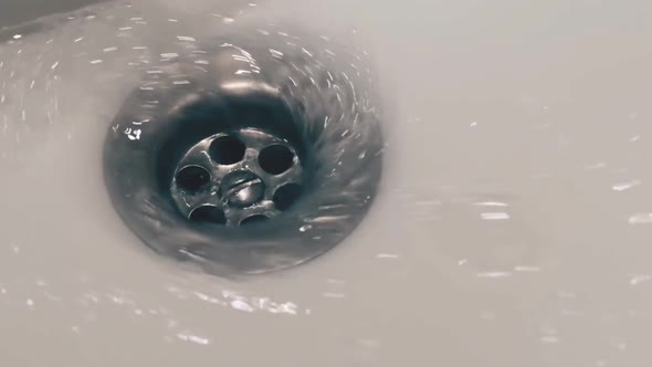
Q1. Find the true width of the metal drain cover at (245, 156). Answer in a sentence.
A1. It measures about 7.0 cm.

